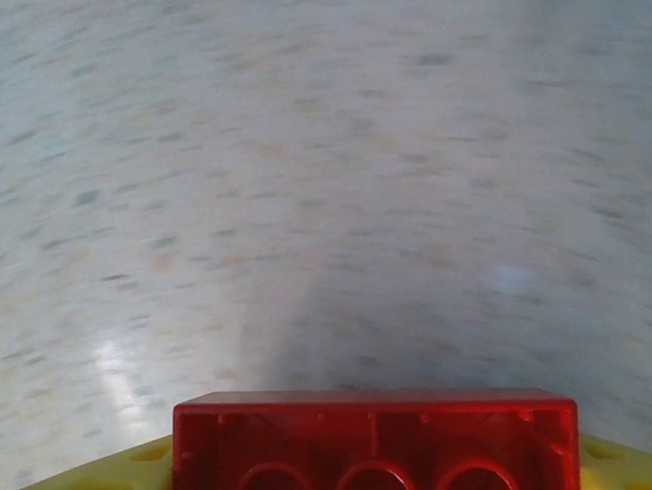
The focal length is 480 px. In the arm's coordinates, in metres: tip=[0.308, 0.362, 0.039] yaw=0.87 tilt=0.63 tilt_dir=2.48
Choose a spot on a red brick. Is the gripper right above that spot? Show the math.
Red brick: pixel (375, 484)
Spot straight below the gripper: (377, 458)
Offset right in the image ≈ 0.000 m
Offset up in the image ≈ -0.001 m
Image right, in the arm's axes = (cos(yaw), sin(yaw)) = (cos(0.87), sin(0.87)) = (0.645, 0.764)
Image up, in the arm's axes = (-sin(yaw), cos(yaw)) = (-0.764, 0.645)
Move = offset right × image right + offset up × image up = 0.000 × (0.645, 0.764) + (-0.001) × (-0.764, 0.645) = (0.001, -0.001) m
Target = tip + move = (0.308, 0.362) + (0.001, -0.001) = (0.309, 0.361) m
Distance to move = √(0.001² + (-0.001)²) = 0.001 m
Lined up (within 0.02 m)? 0.001 < 0.02, so yes
